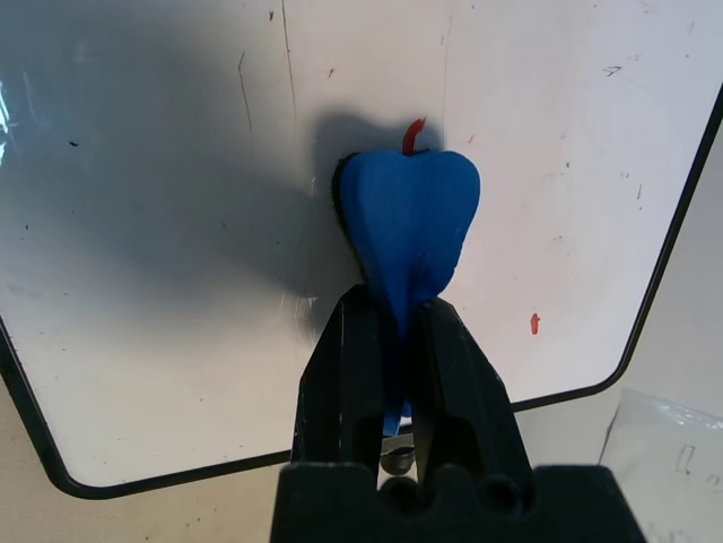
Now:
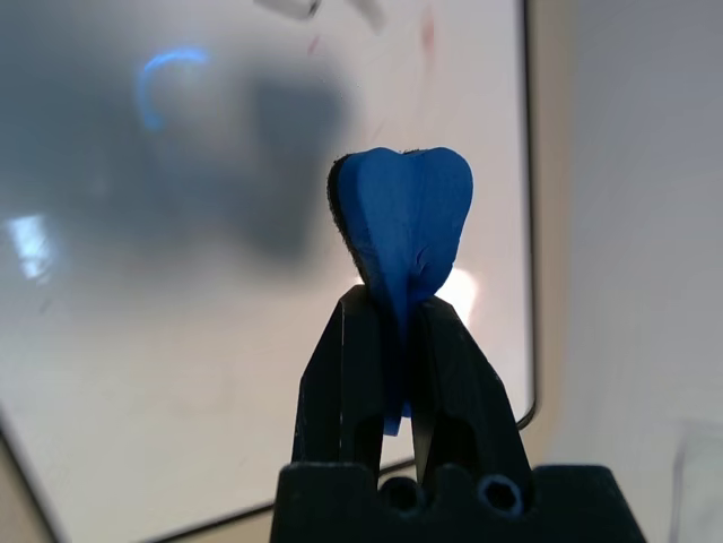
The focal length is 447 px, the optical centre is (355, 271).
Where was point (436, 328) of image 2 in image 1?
on the gripper
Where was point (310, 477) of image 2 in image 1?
on the gripper
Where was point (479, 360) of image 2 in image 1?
on the gripper
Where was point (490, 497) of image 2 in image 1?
on the gripper
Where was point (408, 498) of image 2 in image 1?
on the gripper
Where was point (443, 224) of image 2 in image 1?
on the gripper
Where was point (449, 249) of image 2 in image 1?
on the gripper
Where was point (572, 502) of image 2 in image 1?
on the gripper
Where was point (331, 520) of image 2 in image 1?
on the gripper
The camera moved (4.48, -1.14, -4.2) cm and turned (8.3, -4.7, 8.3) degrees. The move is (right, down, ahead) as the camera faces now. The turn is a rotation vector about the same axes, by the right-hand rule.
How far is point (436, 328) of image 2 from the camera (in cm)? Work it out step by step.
Same point in image 1: it moves with the camera, so can't triangulate
Estimated depth ≈ 9.7 cm
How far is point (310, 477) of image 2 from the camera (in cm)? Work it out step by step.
Same point in image 1: it moves with the camera, so can't triangulate
Estimated depth ≈ 6.3 cm
